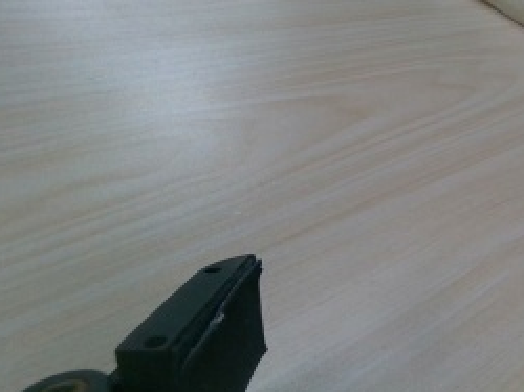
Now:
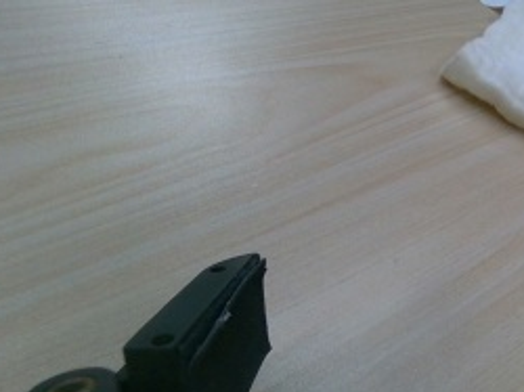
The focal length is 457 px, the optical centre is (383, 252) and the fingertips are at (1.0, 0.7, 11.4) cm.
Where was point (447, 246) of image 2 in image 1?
[422, 268]
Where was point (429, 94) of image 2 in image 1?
[407, 124]
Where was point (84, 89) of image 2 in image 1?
[74, 122]
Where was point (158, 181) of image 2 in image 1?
[144, 210]
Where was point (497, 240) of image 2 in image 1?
[471, 260]
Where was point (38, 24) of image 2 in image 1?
[30, 61]
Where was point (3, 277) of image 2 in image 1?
out of view
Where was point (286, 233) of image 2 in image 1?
[267, 258]
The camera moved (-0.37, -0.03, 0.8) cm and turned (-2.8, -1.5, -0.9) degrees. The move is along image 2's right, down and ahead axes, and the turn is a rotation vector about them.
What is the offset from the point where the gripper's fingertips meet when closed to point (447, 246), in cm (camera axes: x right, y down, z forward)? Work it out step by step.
Same point in image 1: (422, 268)
Lens distortion: small
Corrected for the turn = (422, 268) rotated by (2.8, 1.5, 0.9) degrees = (434, 246)
Parallax in x = 434 − 447 = -13 px
Pixels from centre = 434 − 383 = 51 px
Depth = (focal length × move right − pixels from centre × move ahead) ÷ parallax = (457 × (-0.37) − 51 × 0.8) ÷ (-13) = (-169.09 − 40.8) ÷ (-13) = -209.89 ÷ (-13) = 16.1 cm
Right of the camera = (x − centre x) × depth ÷ focal length = (447 − 383) × 16.1 ÷ 457 = 2.3 cm
Down from the camera = (y − centre y) × depth ÷ focal length = (246 − 252) × 16.1 ÷ 457 = -0.2 cm
Offset = (right, down, depth) − fingertips = (2.3, -0.2, 16.1) − (1.0, 0.7, 11.4) = (1.3, -0.9, 4.7) cm
Between the fingers? no
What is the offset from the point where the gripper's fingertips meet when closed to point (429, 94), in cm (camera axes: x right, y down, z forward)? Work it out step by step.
Same point in image 1: (407, 124)
Lens distortion: small
Corrected for the turn = (407, 124) rotated by (2.8, 1.5, 0.9) degrees = (422, 100)
Parallax in x = 422 − 429 = -7 px, too small to triangulate
Depth ≈ 21.3 cm
Right of the camera = (x − centre x) × depth ÷ focal length = (429 − 383) × 21.3 ÷ 457 = 2.1 cm
Down from the camera = (y − centre y) × depth ÷ focal length = (94 − 252) × 21.3 ÷ 457 = -7.4 cm
Offset = (right, down, depth) − fingertips = (2.1, -7.4, 21.3) − (1.0, 0.7, 11.4) = (1.1, -8.1, 9.9) cm
Between the fingers? no
